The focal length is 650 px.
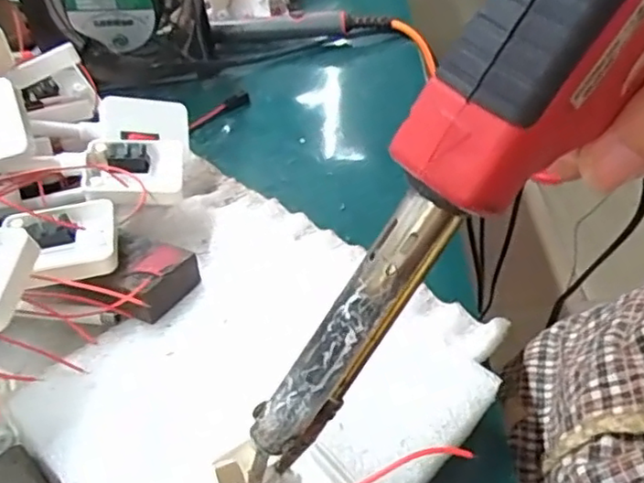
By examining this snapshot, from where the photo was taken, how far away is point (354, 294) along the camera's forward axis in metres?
0.167

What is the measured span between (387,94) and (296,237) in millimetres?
200

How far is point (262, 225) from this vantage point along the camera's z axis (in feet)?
1.133

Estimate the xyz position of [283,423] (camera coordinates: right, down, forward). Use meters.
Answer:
(-0.011, 0.050, 0.177)

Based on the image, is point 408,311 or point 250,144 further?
point 250,144

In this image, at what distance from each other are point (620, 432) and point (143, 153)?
253 mm

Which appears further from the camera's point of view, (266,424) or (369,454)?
(369,454)

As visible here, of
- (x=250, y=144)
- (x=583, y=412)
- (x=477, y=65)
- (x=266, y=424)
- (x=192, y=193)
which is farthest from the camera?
(x=250, y=144)

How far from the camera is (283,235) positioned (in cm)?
33.8

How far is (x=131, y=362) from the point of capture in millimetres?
258

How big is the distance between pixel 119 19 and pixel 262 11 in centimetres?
12.2

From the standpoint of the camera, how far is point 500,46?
0.460ft

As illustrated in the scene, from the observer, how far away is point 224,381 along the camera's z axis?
248 mm

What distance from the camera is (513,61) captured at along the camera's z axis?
139 millimetres

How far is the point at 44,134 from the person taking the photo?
0.342 meters

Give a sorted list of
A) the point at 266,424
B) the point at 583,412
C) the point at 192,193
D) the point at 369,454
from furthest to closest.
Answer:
the point at 192,193
the point at 583,412
the point at 369,454
the point at 266,424

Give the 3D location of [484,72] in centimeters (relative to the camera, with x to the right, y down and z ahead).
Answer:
(3.5, -3.7, 14.2)

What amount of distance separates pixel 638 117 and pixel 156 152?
237 millimetres

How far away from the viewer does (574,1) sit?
13.3 centimetres

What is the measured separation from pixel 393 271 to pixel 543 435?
0.709ft

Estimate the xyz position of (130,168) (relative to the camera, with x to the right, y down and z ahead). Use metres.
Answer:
(-0.096, -0.036, 0.327)

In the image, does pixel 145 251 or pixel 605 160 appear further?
pixel 145 251

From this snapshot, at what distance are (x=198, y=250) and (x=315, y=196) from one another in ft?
0.257
